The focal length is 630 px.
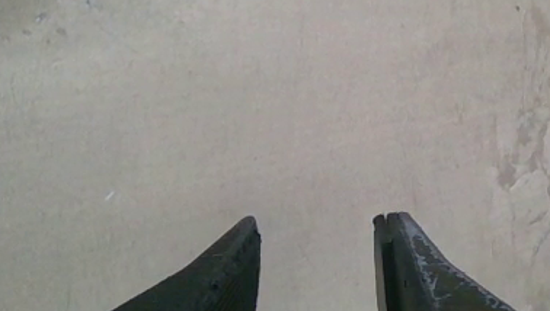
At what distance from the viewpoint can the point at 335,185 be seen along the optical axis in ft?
0.998

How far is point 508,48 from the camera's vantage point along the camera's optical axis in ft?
1.197

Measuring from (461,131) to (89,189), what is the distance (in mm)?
196

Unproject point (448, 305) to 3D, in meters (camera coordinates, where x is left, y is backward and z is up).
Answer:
(-0.026, -0.091, -0.022)

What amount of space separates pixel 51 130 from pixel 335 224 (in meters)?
0.131

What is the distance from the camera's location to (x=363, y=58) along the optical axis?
1.056ft

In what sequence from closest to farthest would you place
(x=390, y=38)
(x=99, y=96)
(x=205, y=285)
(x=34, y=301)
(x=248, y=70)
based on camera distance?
1. (x=205, y=285)
2. (x=34, y=301)
3. (x=99, y=96)
4. (x=248, y=70)
5. (x=390, y=38)

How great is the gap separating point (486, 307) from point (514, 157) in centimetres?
28.5

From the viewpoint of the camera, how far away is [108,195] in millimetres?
263

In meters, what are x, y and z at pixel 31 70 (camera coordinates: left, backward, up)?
(0.095, -0.259, 0.034)

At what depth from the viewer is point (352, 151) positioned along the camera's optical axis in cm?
31.1

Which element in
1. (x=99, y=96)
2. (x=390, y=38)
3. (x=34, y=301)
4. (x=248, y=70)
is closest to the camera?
(x=34, y=301)

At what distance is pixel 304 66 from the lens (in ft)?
1.009

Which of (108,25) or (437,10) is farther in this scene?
(437,10)

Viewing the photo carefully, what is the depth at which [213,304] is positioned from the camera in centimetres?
9.8

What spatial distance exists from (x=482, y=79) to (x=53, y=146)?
0.759ft

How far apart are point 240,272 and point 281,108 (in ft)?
0.605

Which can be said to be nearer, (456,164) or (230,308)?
(230,308)

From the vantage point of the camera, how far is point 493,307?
91 mm

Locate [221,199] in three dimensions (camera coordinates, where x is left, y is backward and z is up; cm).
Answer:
(2.2, -28.1, -1.9)

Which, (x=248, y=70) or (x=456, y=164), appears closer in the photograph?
(x=248, y=70)

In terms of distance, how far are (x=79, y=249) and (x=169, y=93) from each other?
0.241ft

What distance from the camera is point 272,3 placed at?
0.306 meters
